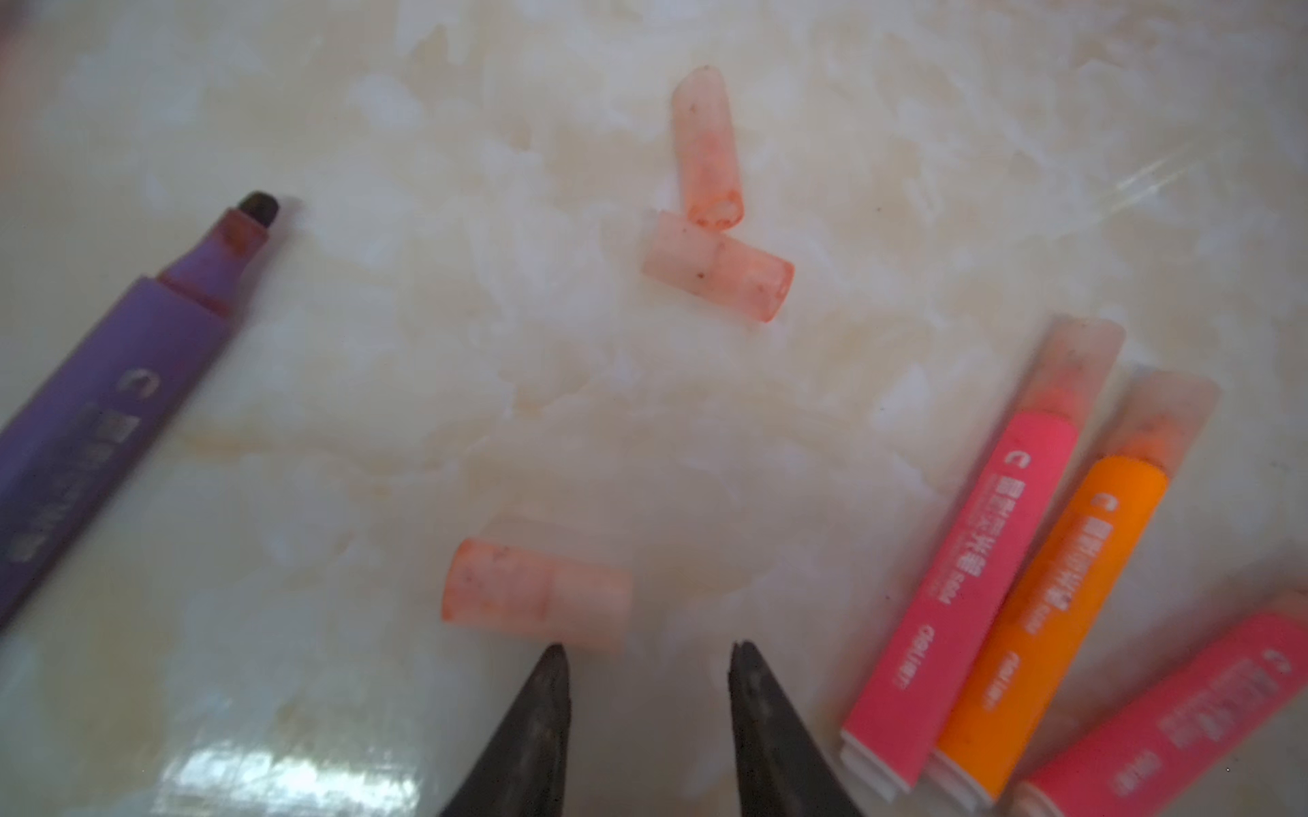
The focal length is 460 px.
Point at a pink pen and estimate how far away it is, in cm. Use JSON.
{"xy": [906, 702], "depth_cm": 10.1}
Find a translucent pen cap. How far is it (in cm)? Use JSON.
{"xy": [1083, 344], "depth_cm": 12.9}
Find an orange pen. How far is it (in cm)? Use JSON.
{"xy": [1065, 585], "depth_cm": 11.2}
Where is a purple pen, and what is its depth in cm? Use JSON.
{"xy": [165, 350], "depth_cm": 8.7}
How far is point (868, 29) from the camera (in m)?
0.152
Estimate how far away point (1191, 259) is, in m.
0.161
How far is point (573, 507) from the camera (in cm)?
10.6
